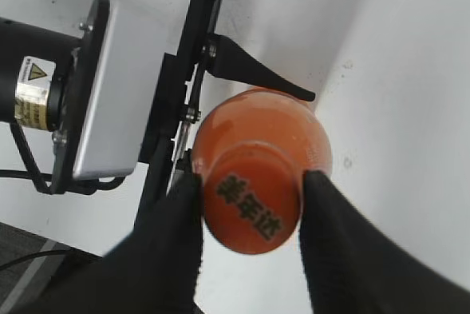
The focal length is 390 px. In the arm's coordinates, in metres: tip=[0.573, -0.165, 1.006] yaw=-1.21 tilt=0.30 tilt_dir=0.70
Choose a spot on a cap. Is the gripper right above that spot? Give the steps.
Cap: at (251, 212)
Going straight down, the gripper lands at: (253, 203)
Offset right in the picture ~ 0.000 m
Offset up in the picture ~ 0.001 m
Picture right, in the arm's axes = (cos(yaw), sin(yaw)) = (cos(-1.21), sin(-1.21)) = (0.353, -0.936)
Picture up, in the arm's axes = (-sin(yaw), cos(yaw)) = (0.936, 0.353)
Move = offset right * picture right + offset up * picture up = 0.000 * (0.353, -0.936) + 0.001 * (0.936, 0.353) = (0.001, 0.000) m
New position = tip + move = (0.573, -0.165) + (0.001, 0.000) = (0.574, -0.165) m
Length of the move = sqrt(0.001**2 + 0.000**2) = 0.001 m
Lined up (within 0.02 m)? 0.001 < 0.02, so yes
